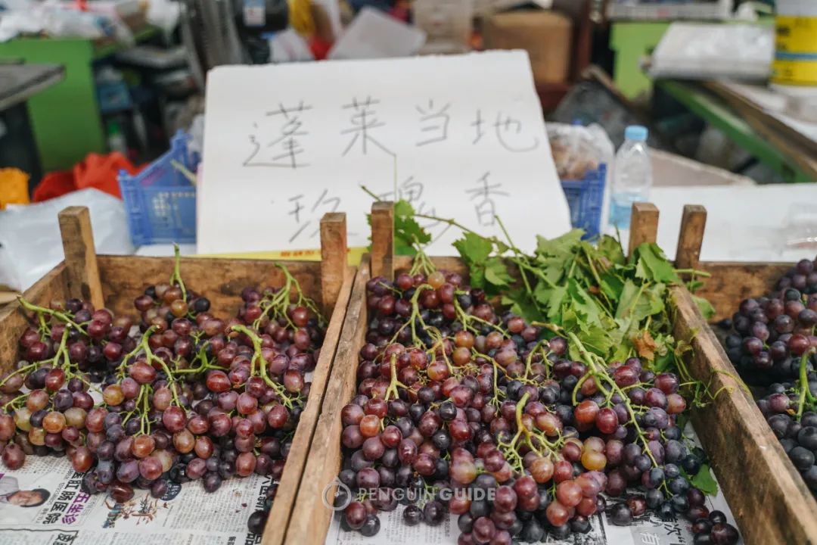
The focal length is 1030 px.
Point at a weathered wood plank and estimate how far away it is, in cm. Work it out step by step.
Pixel: (200, 278)
Edge pixels: (100, 278), (319, 277)
Span in the image = √((319 − 100)² + (278 − 277)²) = 219 px
Actual span ≈ 29.1 cm
Depth = focal length × actual span ÷ span in the image = 1030 × 29.1 ÷ 219 = 136.9 cm
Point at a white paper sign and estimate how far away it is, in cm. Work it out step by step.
Pixel: (377, 150)
Edge pixels: (204, 156), (548, 143)
Span in the image = √((548 − 204)² + (156 − 143)²) = 344 px
Actual span ≈ 51.3 cm
Depth = focal length × actual span ÷ span in the image = 1030 × 51.3 ÷ 344 = 153.6 cm
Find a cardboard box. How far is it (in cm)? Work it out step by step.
Pixel: (534, 40)
Edge pixels: (489, 17), (570, 59)
Span in the image = √((570 − 489)² + (59 − 17)²) = 91 px
Actual span ≈ 26.5 cm
Depth = focal length × actual span ÷ span in the image = 1030 × 26.5 ÷ 91 = 299.9 cm
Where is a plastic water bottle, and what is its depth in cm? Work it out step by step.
Pixel: (630, 176)
Edge pixels: (619, 230), (640, 126)
Span in the image = √((640 − 619)² + (230 − 126)²) = 106 px
Actual span ≈ 18.4 cm
Depth = focal length × actual span ÷ span in the image = 1030 × 18.4 ÷ 106 = 178.8 cm
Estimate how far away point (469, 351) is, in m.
1.223
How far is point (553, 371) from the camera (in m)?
1.194
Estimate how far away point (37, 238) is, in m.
1.534
